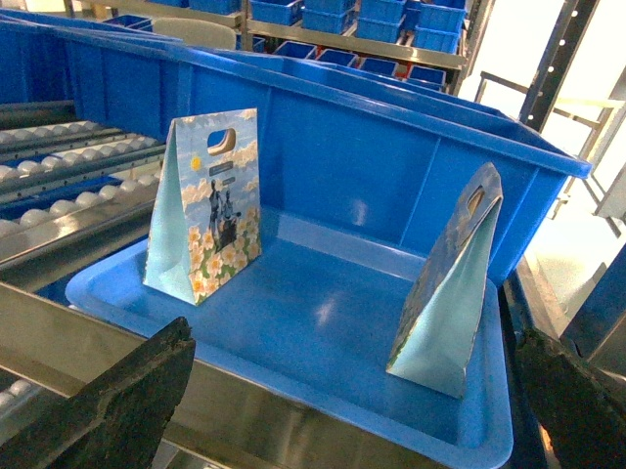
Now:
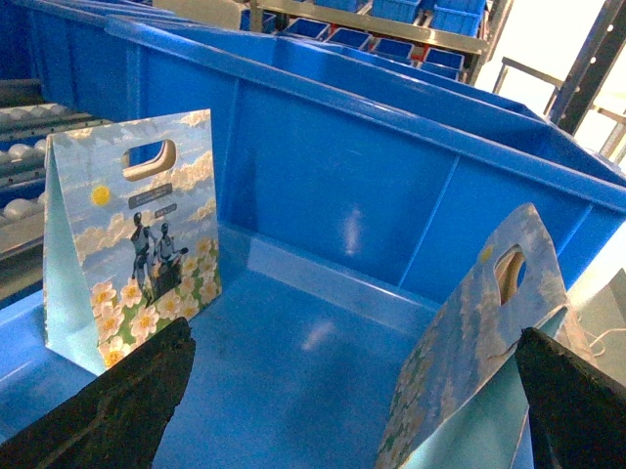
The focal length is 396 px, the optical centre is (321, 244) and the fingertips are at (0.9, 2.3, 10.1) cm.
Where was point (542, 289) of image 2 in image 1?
[490, 196]
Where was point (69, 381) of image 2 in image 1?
[161, 307]
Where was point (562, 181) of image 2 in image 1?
[517, 152]
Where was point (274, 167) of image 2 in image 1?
[297, 156]
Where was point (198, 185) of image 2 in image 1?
[248, 164]
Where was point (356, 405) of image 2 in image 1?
[375, 320]
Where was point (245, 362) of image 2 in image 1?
[288, 295]
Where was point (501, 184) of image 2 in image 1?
[473, 158]
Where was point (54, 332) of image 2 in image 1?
[151, 271]
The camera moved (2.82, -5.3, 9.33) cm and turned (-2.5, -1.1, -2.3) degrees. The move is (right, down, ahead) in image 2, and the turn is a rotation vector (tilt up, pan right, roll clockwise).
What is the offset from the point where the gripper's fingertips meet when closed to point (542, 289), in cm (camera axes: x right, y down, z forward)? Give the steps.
In image 1: (490, 196)
Lens distortion: small
Corrected for the turn = (490, 196) rotated by (2.5, 1.1, 2.3) degrees = (502, 185)
Disparity in y = 185 − 289 = -104 px
Pixels from centre = 185 − 244 = -59 px
Depth = (focal length × move down − pixels from centre × move ahead) / disparity = (396 × (-5.3) − (-59) × 9.33) / (-104) = (-2098.8 − (-550.47)) / (-104) = -1548.33 / (-104) = 14.9 cm
Right of the camera = (x − centre x) × depth / focal length = (542 − 321) × 14.9 / 396 = 8.3 cm
Down from the camera = (y − centre y) × depth / focal length = (289 − 244) × 14.9 / 396 = 1.7 cm
From the fingertips = (right, down, depth) − fingertips = (8.3, 1.7, 14.9) − (0.9, 2.3, 10.1) = (7.4, -0.6, 4.8) cm
Between the fingers? no
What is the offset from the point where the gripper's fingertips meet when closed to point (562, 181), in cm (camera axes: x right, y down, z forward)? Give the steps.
In image 1: (517, 152)
Lens distortion: small
Corrected for the turn = (517, 152) rotated by (2.5, 1.1, 2.3) degrees = (533, 141)
Disparity in y = 141 − 181 = -40 px
Pixels from centre = 141 − 244 = -103 px
Depth = (focal length × move down − pixels from centre × move ahead) / disparity = (396 × (-5.3) − (-103) × 9.33) / (-40) = (-2098.8 − (-960.99)) / (-40) = -1137.81 / (-40) = 28.4 cm
Right of the camera ≈ 17.4 cm
Down from the camera ≈ -4.6 cm
From the fingertips = (right, down, depth) − fingertips = (17.4, -4.6, 28.4) − (0.9, 2.3, 10.1) = (16.5, -6.9, 18.3) cm
Between the fingers? no
